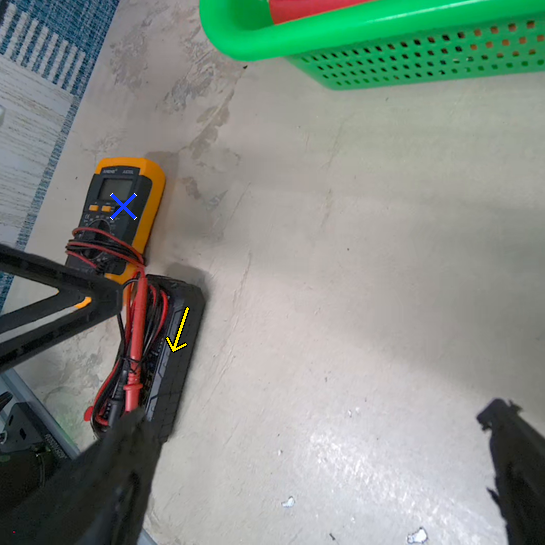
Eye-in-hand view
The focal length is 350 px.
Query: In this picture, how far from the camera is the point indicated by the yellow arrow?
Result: Roughly 26.7 cm
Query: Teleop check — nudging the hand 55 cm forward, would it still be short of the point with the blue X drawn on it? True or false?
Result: False
